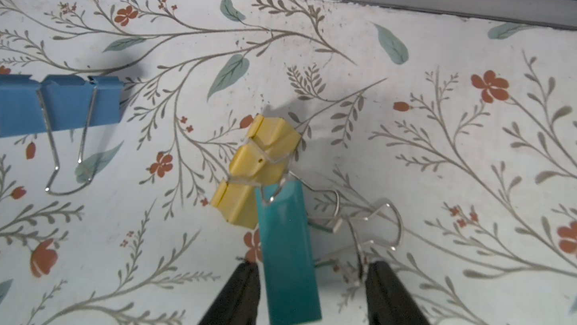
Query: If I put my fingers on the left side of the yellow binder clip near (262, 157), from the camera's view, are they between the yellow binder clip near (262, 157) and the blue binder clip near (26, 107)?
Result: yes
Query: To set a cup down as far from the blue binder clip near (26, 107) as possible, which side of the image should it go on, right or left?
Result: right
